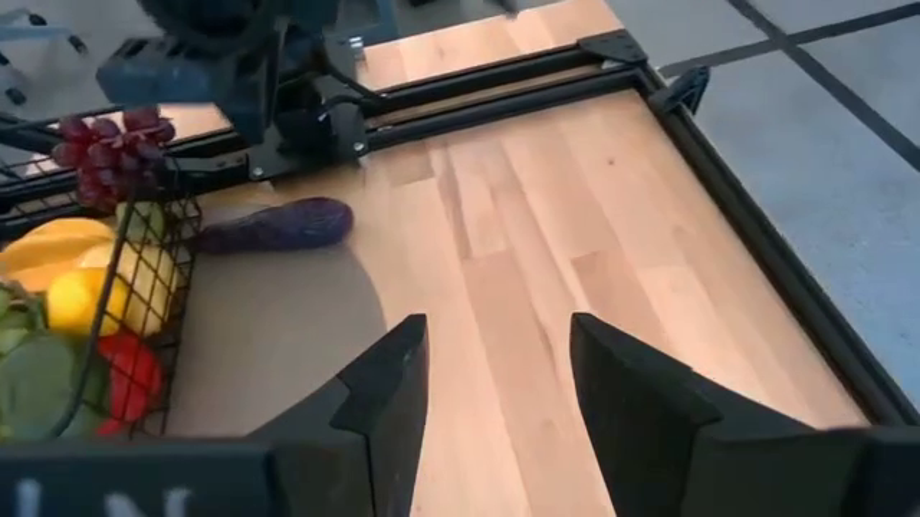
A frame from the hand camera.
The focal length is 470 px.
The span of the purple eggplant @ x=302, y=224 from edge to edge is 3.9 cm.
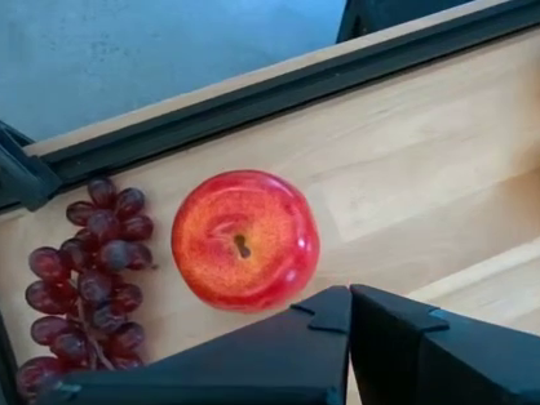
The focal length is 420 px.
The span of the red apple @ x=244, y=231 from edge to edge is 7.7 cm.
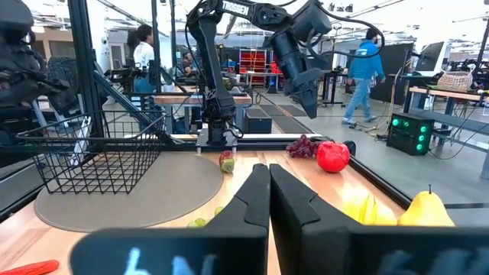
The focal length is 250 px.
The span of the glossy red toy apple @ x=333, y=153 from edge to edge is 7.6 cm.
